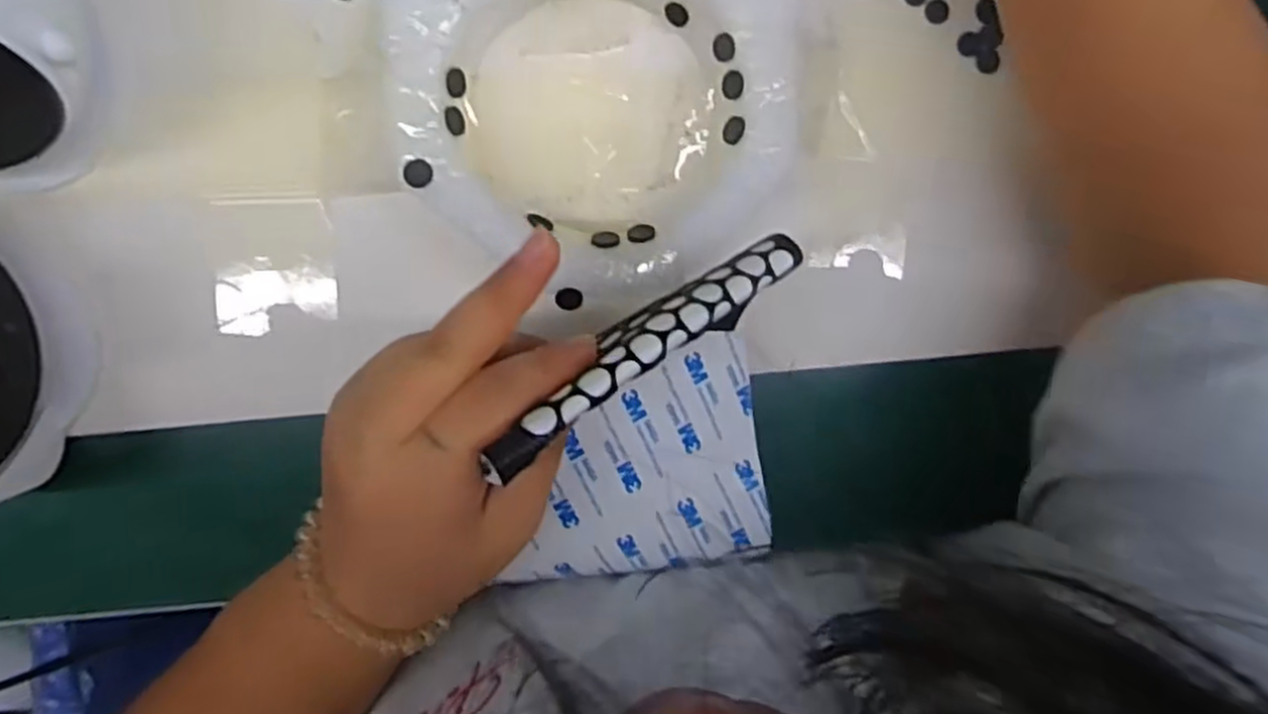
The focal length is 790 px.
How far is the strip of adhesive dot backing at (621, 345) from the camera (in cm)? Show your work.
Edge pixels: (479, 461), (799, 244)
Physical size ~ 11.5 cm
Size in pixels = sqrt((799 - 479)**2 + (461 - 244)**2) = 387 px
Distance from the camera = focal length * physical size / size in pixels = 790 * 11.5 / 387 = 23.5 cm
